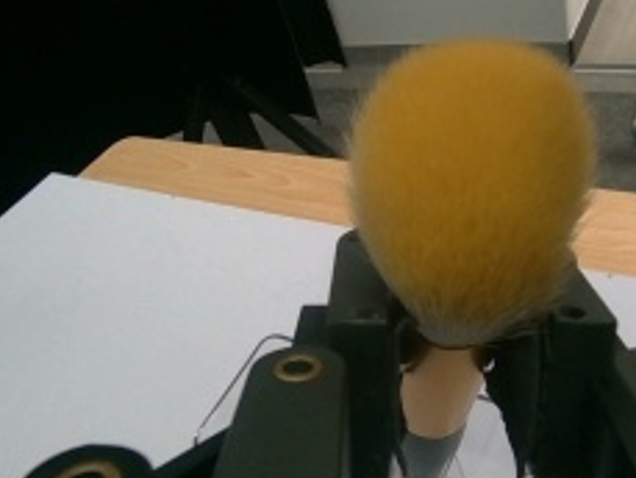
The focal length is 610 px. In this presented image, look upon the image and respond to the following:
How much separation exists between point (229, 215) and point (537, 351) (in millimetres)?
481

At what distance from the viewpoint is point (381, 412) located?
0.252 ft

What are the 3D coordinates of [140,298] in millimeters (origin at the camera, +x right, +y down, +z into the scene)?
(-139, 48, 499)

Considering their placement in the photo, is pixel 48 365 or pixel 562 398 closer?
pixel 562 398

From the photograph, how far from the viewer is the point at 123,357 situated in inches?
18.01

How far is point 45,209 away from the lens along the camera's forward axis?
0.648 m

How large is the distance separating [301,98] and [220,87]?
0.691ft

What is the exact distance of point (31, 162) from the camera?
1178 mm

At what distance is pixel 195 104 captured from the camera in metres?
1.559

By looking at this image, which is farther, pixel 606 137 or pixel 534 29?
pixel 534 29

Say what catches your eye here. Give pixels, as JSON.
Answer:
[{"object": "orange brush", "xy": [470, 193]}]

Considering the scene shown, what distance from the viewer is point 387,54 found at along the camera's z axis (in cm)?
201.6

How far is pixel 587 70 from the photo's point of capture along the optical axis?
5.446 ft

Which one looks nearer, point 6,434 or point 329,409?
point 329,409

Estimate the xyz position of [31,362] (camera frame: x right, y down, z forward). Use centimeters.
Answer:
(-21.6, 9.5, 48.6)

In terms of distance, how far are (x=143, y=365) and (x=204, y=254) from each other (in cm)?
10.9

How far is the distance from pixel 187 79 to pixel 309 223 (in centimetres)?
110.2

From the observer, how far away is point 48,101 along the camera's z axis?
1.185m
